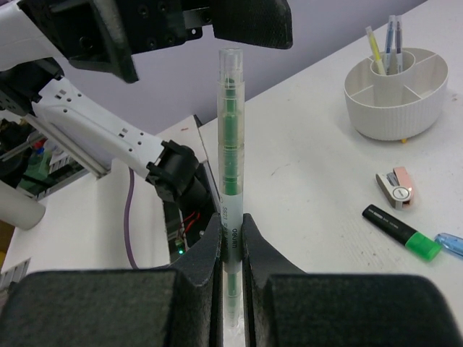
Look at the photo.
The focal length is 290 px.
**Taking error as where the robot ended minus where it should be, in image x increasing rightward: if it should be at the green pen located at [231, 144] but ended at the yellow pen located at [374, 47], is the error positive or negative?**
Positive

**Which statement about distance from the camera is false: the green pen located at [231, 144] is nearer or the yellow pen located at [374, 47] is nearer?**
The yellow pen is nearer

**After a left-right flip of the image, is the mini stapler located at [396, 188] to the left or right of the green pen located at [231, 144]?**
Left

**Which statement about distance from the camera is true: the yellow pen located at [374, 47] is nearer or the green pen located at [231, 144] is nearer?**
The green pen is nearer

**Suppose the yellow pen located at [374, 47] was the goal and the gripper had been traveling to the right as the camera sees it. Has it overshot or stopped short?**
Stopped short

